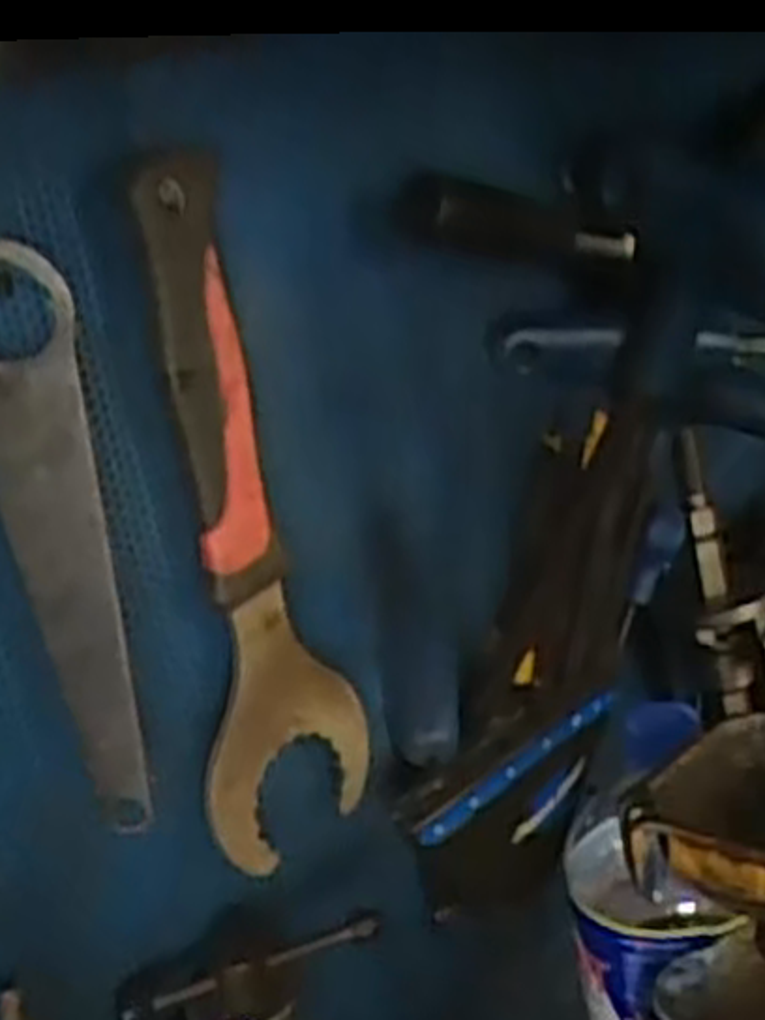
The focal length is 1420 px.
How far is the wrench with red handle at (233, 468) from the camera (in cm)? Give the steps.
Endpoints: (188, 148), (279, 868)
Actual size ≈ 25.4 cm
Size in the image = sqrt((279 - 188)^2 + (868 - 148)^2) = 726 px
Distance from the camera = focal length * actual size / size in the image = 1420 * 25.4 / 726 = 49.7 cm
